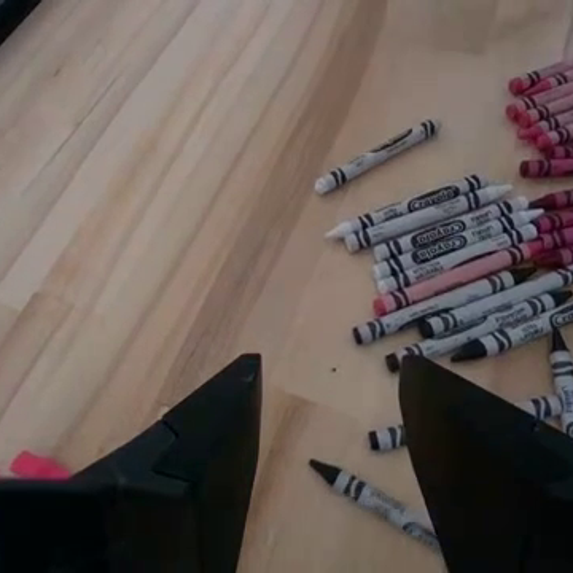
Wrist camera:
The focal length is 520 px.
If the gripper moves 60 millimetres in the direction it points, is it still short of the grey crayon seen at 346,484, or not?
Yes
Please say if the grey crayon seen at 346,484 is on the left or right of the tool. Use a full sentence.
Relative to the gripper, the grey crayon seen at 346,484 is on the right.
